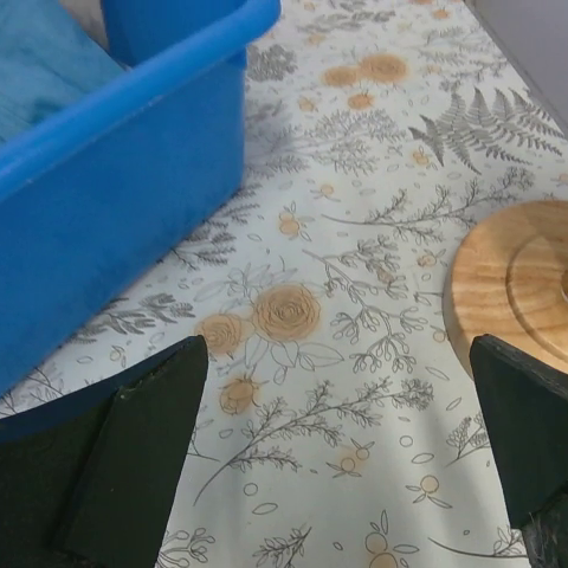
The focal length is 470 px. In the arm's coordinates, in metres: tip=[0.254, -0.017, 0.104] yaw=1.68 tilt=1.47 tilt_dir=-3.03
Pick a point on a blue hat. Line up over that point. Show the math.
Blue hat: pixel (18, 59)
Going straight down, the gripper lands at: (337, 439)
Gap right in the picture ≈ -0.164 m
Gap up in the picture ≈ 0.157 m
Picture right, in the arm's axes = (cos(yaw), sin(yaw)) = (cos(1.68), sin(1.68)) = (-0.109, 0.994)
Picture up, in the arm's axes = (-sin(yaw), cos(yaw)) = (-0.994, -0.109)
Move = gap right * picture right + gap up * picture up = -0.164 * (-0.109, 0.994) + 0.157 * (-0.994, -0.109) = (-0.138, -0.180) m
Target = tip + move = (0.254, -0.017) + (-0.138, -0.180) = (0.116, -0.197) m
Length of the move = sqrt((-0.138)^2 + (-0.180)^2) = 0.227 m
Lined up before moving (within 0.02 m)? 0.227 >= 0.02, so no
